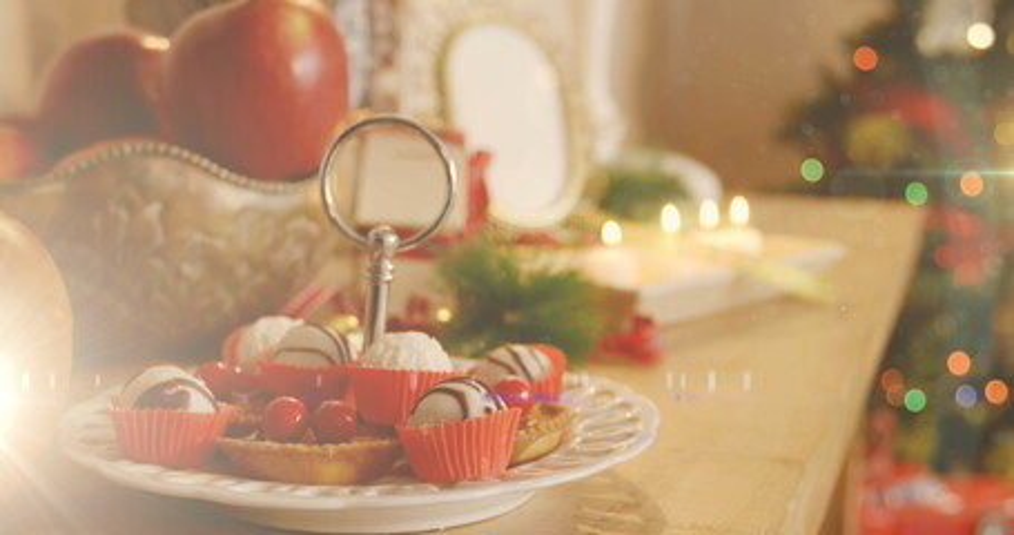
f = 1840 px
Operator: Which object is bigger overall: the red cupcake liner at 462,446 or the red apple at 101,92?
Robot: The red apple
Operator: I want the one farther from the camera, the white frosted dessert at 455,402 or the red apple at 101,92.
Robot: The red apple
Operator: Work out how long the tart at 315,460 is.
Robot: 6.3 cm
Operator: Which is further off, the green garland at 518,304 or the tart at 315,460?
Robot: The green garland
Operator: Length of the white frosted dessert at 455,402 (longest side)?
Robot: 3.1 cm
